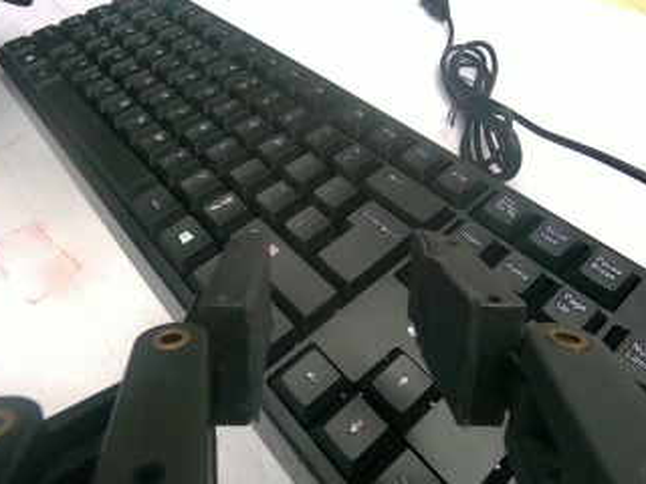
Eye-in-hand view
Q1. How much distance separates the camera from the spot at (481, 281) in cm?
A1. The scene depth at the spot at (481, 281) is 8.0 cm.

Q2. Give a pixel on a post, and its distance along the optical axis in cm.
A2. I don't see any post in this image.

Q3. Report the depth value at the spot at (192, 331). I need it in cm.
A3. The scene depth at the spot at (192, 331) is 7.1 cm.

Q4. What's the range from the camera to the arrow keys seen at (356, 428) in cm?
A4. The z-distance from the camera to the arrow keys seen at (356, 428) is 12.1 cm.

